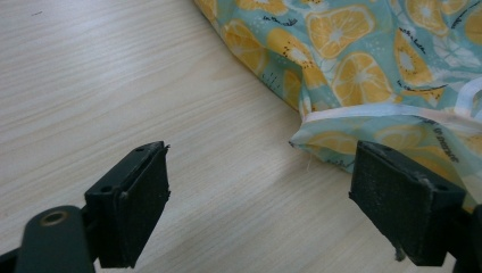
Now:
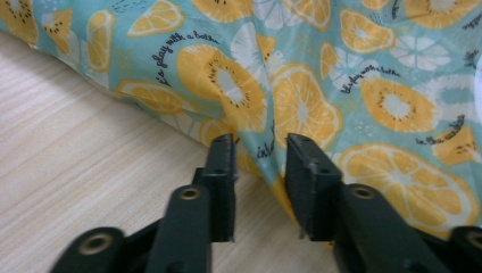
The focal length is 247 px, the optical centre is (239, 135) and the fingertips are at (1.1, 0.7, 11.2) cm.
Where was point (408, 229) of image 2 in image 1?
[439, 179]
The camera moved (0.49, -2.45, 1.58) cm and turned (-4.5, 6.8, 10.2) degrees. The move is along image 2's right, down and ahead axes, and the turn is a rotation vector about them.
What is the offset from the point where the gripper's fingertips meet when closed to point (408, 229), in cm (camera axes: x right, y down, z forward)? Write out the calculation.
Match in image 1: (439, 179)
Lens distortion: small
With the camera's turn undone = (439, 179) rotated by (4.5, -6.8, -10.2) degrees = (396, 126)
Disparity in y = 126 - 229 = -103 px
Pixels from centre = 126 - 135 = -9 px
Depth = (focal length × move down - pixels from centre × move ahead) / disparity = (247 × (-2.45) - (-9) × 1.58) / (-103) = (-605.15 - (-14.22)) / (-103) = -590.93 / (-103) = 5.7 cm
Right of the camera = (x - centre x) × depth / focal length = (408 - 239) × 5.7 / 247 = 3.9 cm
Down from the camera = (y - centre y) × depth / focal length = (229 - 135) × 5.7 / 247 = 2.2 cm
From the fingertips = (right, down, depth) - fingertips = (3.9, 2.2, 5.7) - (1.1, 0.7, 11.2) = (2.8, 1.5, -5.5) cm
Between the fingers? no
